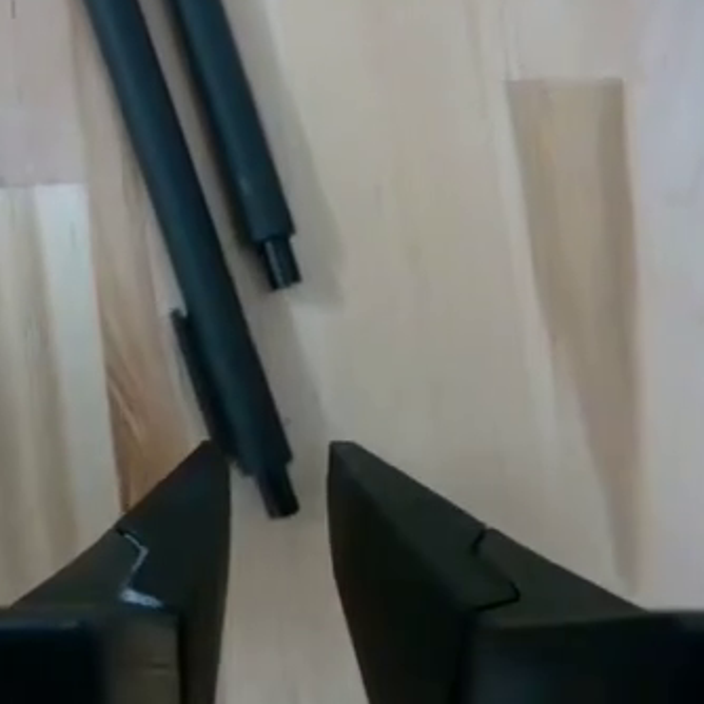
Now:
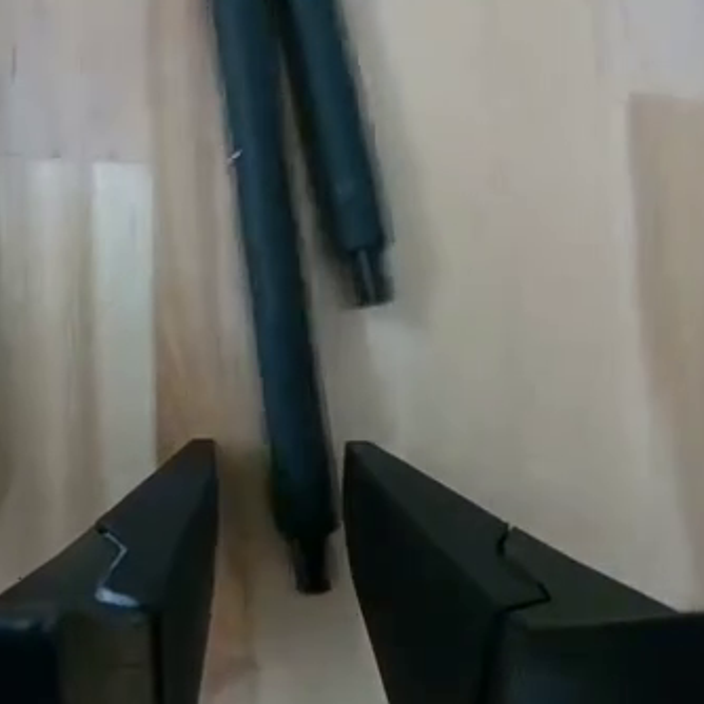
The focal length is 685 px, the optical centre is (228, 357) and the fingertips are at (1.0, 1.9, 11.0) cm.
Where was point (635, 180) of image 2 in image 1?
[518, 159]
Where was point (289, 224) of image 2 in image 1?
[209, 225]
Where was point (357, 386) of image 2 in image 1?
[283, 361]
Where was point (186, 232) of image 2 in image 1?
[119, 239]
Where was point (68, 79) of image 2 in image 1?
[5, 115]
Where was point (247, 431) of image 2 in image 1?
[190, 408]
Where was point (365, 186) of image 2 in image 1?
[269, 185]
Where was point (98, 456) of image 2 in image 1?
[62, 440]
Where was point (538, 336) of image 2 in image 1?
[439, 307]
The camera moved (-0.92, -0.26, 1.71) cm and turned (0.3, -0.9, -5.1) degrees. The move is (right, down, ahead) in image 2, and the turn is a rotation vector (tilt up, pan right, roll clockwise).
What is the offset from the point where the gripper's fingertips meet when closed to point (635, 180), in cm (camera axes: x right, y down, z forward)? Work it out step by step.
Match in image 1: (518, 159)
Lens distortion: small
Corrected for the turn = (518, 159) rotated by (-0.3, 0.9, 5.1) degrees = (547, 189)
Parallax in x = 547 - 635 = -88 px
Pixels from centre = 547 - 228 = 319 px
Depth = (focal length · move right - pixels from centre · move ahead) / parallax = (685 · (-0.92) - 319 · 1.71) / (-88) = (-630.2 - 545.49) / (-88) = -1175.69 / (-88) = 13.4 cm
Right of the camera = (x - centre x) · depth / focal length = (635 - 228) · 13.4 / 685 = 8.0 cm
Down from the camera = (y - centre y) · depth / focal length = (180 - 357) · 13.4 / 685 = -3.5 cm
From the fingertips = (right, down, depth) - fingertips = (8.0, -3.5, 13.4) - (1.0, 1.9, 11.0) = (7.0, -5.4, 2.4) cm
Between the fingers? no
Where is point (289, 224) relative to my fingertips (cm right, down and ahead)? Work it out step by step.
Match in image 1: (209, 225)
Lens distortion: small
Corrected for the turn = (209, 225) rotated by (-0.3, 0.9, 5.1) degrees = (231, 228)
Parallax in x = 231 - 289 = -58 px
Pixels from centre = 231 - 228 = 3 px
Depth = (focal length · move right - pixels from centre · move ahead) / parallax = (685 · (-0.92) - 3 · 1.71) / (-58) = (-630.2 - 5.13) / (-58) = -635.33 / (-58) = 11.0 cm
Right of the camera = (x - centre x) · depth / focal length = (289 - 228) · 11.0 / 685 = 1.0 cm
Down from the camera = (y - centre y) · depth / focal length = (224 - 357) · 11.0 / 685 = -2.1 cm
From the fingertips = (right, down, depth) - fingertips = (1.0, -2.1, 11.0) - (1.0, 1.9, 11.0) = (0.0, -4.0, 0.0) cm
Between the fingers? no
